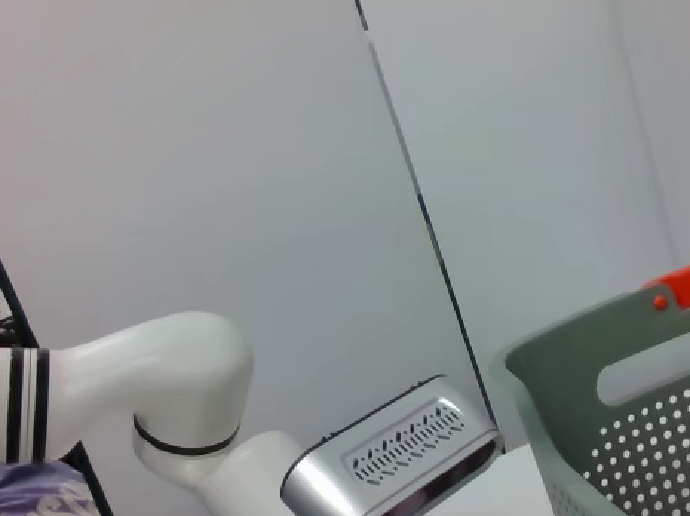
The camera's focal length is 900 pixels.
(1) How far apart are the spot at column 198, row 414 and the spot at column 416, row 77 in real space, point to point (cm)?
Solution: 45.9 cm
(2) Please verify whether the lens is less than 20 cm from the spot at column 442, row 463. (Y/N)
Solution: N
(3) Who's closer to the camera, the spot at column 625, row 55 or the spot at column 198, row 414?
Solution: The spot at column 198, row 414
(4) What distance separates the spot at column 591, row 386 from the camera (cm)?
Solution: 54.4 cm
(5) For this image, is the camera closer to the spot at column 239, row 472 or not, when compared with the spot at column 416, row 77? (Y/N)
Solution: Y
